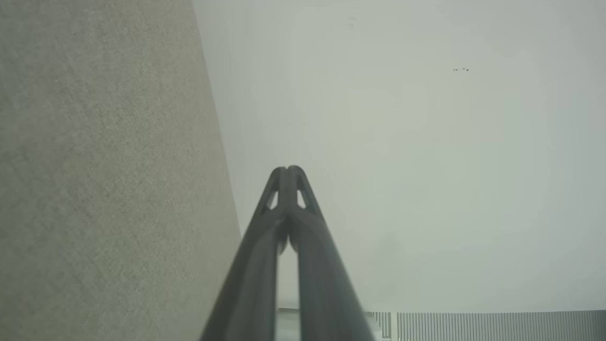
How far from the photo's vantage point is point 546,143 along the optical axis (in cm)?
68.3

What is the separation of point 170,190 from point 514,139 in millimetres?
818

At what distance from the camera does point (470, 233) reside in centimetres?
86.0

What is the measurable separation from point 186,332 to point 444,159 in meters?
0.71

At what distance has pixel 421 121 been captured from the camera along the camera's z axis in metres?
0.65

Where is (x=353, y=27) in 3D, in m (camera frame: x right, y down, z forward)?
(0.103, -0.294, 0.517)

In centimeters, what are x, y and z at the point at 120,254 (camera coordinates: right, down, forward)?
(-13.5, 6.3, 19.0)

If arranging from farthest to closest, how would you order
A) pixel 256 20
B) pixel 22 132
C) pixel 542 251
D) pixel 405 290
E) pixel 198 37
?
pixel 405 290 > pixel 542 251 > pixel 256 20 > pixel 198 37 > pixel 22 132

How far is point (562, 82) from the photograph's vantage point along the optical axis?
1.899 ft

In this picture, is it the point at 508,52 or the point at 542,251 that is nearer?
the point at 508,52

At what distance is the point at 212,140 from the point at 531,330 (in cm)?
150.6

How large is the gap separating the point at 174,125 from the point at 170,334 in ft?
0.70

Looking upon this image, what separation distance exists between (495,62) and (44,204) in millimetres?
754

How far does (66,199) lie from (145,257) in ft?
0.30

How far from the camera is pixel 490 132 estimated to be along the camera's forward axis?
0.67 metres

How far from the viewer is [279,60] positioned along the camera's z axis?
0.56m

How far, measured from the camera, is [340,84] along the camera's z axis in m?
0.59

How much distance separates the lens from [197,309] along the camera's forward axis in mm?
321

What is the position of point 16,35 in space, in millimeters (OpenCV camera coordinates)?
(-138, -65, 110)

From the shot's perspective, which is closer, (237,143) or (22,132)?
(22,132)

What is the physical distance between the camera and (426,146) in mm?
697

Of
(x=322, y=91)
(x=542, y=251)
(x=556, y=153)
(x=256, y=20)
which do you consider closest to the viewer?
(x=256, y=20)

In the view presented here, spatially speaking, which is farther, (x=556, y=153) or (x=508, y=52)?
(x=556, y=153)
